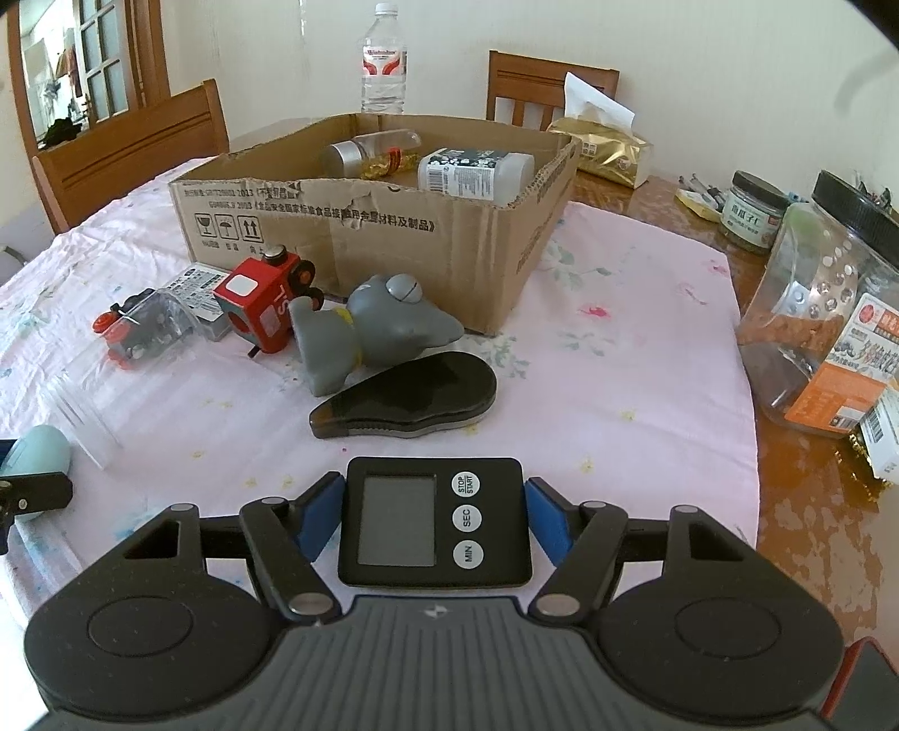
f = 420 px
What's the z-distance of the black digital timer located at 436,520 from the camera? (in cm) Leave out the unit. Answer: 13.1
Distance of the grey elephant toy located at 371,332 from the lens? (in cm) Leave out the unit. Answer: 18.0
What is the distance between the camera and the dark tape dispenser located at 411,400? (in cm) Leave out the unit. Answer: 18.4
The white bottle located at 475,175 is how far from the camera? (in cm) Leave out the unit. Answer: 28.3
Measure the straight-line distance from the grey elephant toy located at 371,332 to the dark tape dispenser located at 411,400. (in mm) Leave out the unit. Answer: 34
